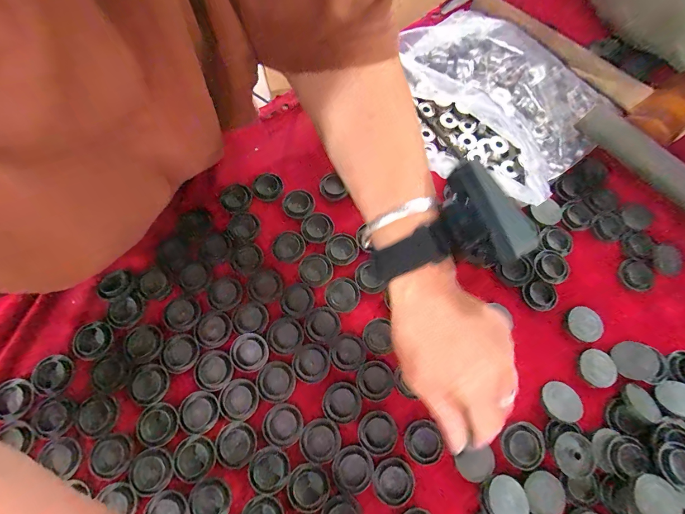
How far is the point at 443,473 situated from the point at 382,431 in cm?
5.7

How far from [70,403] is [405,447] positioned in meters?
0.28

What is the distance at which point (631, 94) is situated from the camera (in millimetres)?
357

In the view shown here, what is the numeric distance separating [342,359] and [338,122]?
0.20 meters

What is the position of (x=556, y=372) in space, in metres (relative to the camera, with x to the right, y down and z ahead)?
(0.195, 0.106, 0.296)

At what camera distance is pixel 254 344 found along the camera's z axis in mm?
290

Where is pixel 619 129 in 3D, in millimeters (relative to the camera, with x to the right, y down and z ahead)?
(273, -125, 318)

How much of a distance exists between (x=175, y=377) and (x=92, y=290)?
11.3cm

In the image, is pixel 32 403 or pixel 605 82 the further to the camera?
pixel 605 82

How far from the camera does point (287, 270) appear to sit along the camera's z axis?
31.9 centimetres

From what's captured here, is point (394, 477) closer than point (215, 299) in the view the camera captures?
Yes

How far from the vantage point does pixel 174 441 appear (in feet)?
0.87

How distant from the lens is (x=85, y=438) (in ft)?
0.87

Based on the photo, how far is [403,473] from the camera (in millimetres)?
264

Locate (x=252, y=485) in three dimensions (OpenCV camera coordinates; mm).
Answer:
(-71, 181, 255)

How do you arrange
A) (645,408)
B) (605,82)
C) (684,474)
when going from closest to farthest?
(684,474) → (645,408) → (605,82)

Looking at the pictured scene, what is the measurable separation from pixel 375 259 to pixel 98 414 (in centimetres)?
27.3

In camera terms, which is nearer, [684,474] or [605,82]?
[684,474]

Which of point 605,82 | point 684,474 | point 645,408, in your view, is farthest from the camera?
point 605,82

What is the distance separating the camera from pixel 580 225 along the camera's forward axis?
0.34 m

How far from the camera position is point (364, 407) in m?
0.28

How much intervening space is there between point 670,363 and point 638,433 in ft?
0.25

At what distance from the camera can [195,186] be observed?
0.33m
